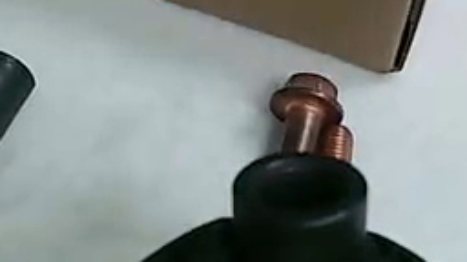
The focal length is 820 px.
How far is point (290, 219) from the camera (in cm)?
11.6
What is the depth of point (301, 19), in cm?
24.6
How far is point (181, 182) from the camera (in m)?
0.225
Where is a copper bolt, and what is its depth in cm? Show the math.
Pixel: (305, 102)
Edges: (279, 119), (339, 104)
Size in the image = sqrt((339 - 279)^2 + (119 - 104)^2) = 62 px
Actual size ≈ 1.8 cm
Distance from the camera = focal length * actual size / size in the image = 820 * 1.8 / 62 = 23.8 cm
